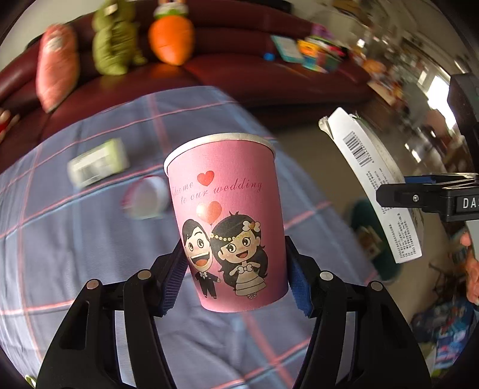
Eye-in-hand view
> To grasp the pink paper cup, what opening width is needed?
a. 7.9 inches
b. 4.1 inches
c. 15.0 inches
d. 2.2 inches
d
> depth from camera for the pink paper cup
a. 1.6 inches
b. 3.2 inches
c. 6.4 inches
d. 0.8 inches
b
